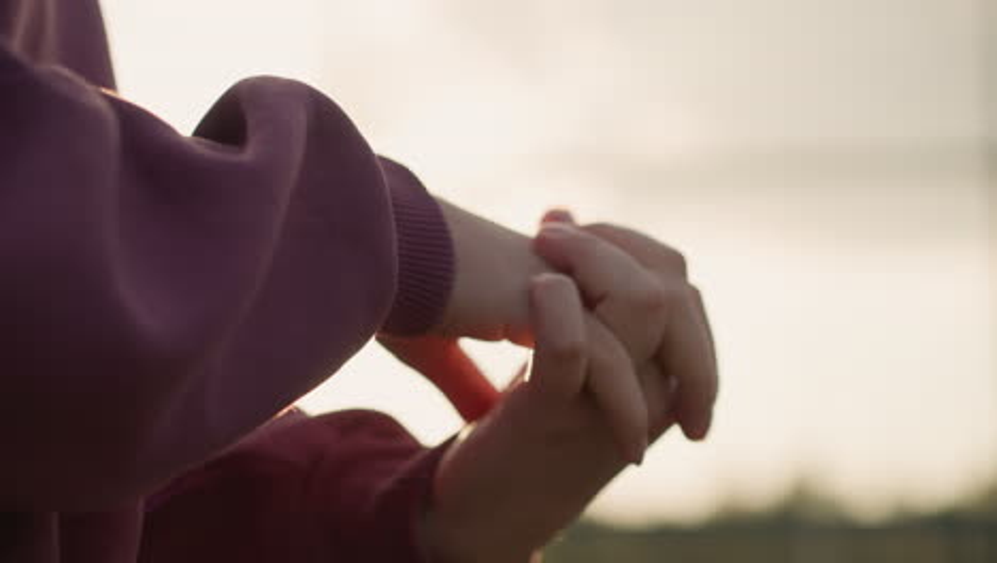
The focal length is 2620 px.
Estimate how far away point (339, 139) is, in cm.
106.7
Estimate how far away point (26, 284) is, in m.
0.92
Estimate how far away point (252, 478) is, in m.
1.30
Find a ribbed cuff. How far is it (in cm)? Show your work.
Location: (418, 254)
Opposite edges: (407, 169), (425, 331)
Size in pixels = √((425 - 407)² + (331 - 169)²) = 163 px
Real size ≈ 7.0 cm
Depth = focal length × real size / size in pixels = 2620 × 7.0 / 163 = 112.5 cm
